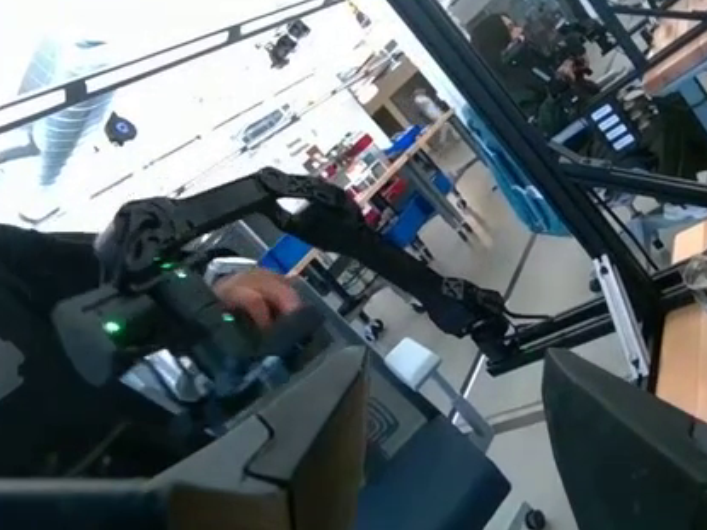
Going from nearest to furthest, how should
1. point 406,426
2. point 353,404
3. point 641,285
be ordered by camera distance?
point 353,404, point 641,285, point 406,426

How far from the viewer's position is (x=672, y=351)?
591 millimetres

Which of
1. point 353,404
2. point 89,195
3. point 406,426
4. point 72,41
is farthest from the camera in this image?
point 89,195

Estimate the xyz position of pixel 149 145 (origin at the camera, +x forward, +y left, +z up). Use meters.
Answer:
(4.708, 1.646, 0.968)

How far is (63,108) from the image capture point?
283.2 centimetres

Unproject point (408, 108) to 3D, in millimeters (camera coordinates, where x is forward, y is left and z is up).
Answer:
(5168, -519, 1460)

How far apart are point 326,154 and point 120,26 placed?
2.111 metres

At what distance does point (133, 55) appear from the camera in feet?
10.886

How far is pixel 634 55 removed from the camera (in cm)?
178.3

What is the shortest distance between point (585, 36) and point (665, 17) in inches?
10.47

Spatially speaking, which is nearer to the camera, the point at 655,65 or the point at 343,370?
the point at 343,370

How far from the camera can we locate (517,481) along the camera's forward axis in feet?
6.395

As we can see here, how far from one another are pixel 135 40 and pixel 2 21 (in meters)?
0.857

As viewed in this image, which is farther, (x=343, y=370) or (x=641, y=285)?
(x=641, y=285)

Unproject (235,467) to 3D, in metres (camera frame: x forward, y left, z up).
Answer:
(0.062, 0.013, -0.022)

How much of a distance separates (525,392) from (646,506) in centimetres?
249.2

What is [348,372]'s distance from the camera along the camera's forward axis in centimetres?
9.1

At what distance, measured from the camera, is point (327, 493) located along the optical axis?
0.246ft

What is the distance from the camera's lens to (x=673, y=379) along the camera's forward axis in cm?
55.4

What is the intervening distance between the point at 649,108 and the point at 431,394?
124.4 centimetres

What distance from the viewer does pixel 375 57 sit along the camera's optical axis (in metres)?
5.075

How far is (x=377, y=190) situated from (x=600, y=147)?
3.075 metres

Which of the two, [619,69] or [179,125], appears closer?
[619,69]
